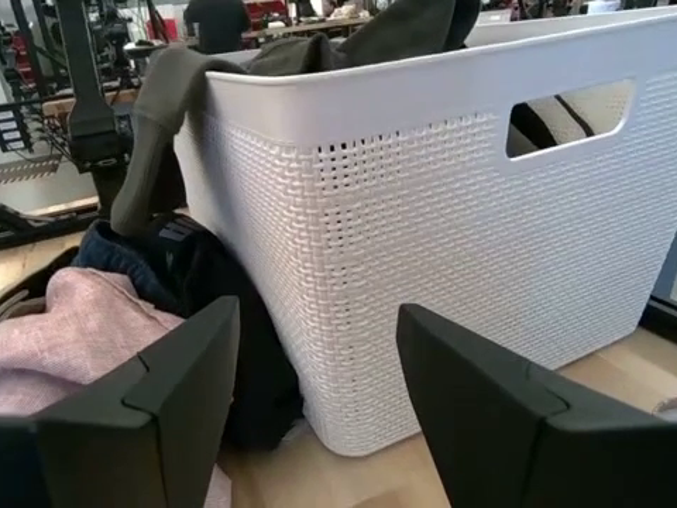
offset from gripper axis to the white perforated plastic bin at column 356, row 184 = 2.0 centimetres to the right; 2.0 centimetres up
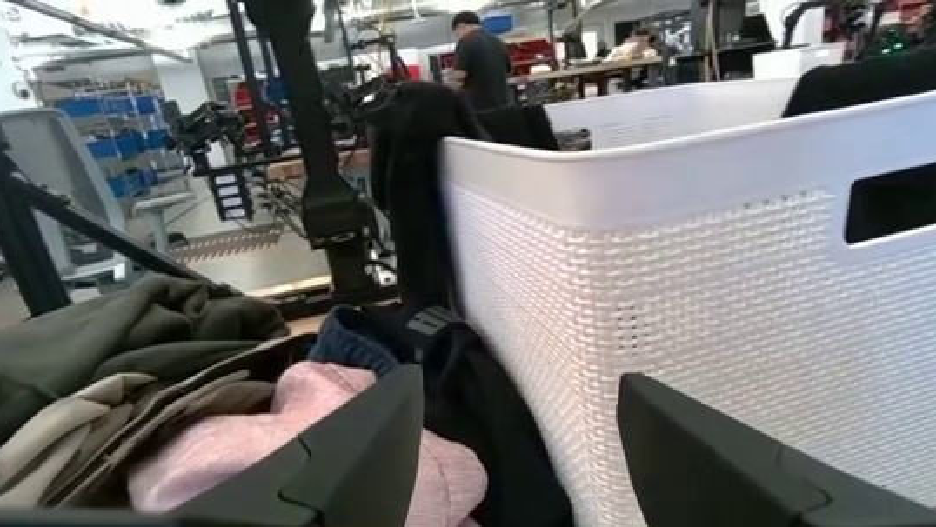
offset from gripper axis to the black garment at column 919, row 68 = 24.4 centimetres to the right; 7.3 centimetres up
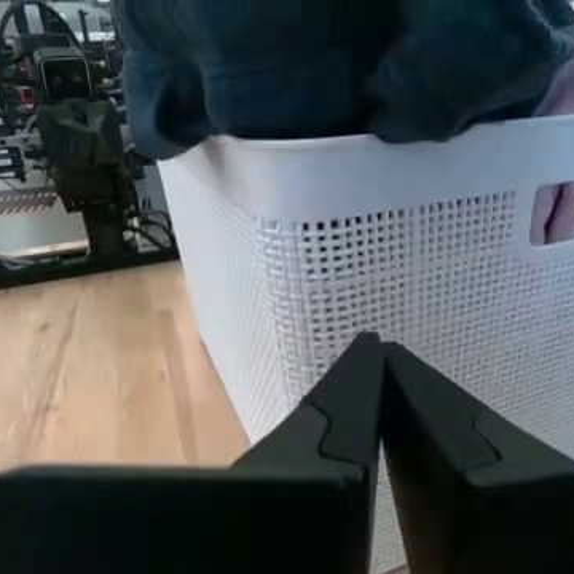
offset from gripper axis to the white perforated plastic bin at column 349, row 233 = 0.3 centimetres to the left; 1.1 centimetres up
